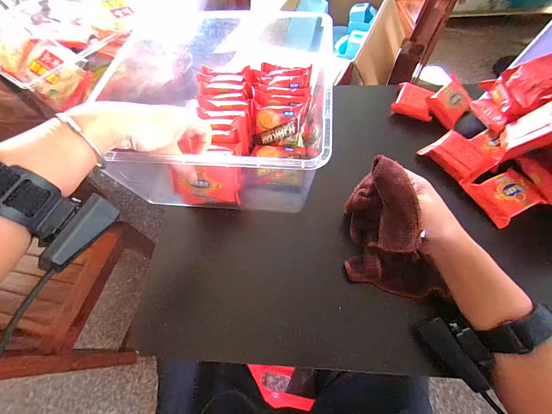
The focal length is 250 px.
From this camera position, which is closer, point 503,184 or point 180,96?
point 503,184

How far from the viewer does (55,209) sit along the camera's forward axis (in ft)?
0.696

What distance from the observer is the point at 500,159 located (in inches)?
14.99

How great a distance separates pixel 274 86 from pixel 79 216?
1.109 feet

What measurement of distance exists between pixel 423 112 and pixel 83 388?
1.380 metres

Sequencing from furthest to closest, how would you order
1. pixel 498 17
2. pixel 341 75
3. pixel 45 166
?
pixel 498 17, pixel 341 75, pixel 45 166

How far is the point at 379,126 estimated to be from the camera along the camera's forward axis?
0.533m

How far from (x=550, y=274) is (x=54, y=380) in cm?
149.3

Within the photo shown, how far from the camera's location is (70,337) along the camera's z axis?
2.205 feet

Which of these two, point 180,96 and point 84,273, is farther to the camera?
point 84,273

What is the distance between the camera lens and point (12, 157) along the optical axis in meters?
0.184

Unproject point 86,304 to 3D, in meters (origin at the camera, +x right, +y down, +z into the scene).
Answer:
(-0.532, 0.272, 0.710)

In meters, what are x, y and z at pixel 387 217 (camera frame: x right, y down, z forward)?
(0.130, 0.012, 0.295)

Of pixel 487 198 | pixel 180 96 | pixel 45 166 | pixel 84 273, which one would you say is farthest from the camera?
pixel 84 273

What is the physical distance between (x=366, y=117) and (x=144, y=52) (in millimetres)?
525

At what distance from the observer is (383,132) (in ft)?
1.735

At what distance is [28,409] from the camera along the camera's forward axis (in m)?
0.915

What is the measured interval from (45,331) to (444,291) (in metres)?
0.907

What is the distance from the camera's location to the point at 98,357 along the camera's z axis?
0.723 meters

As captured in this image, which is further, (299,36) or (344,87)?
(299,36)

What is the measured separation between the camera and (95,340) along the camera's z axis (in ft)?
2.372

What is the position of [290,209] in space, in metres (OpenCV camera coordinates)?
(0.022, 0.004, 0.397)

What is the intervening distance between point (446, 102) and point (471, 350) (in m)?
0.396
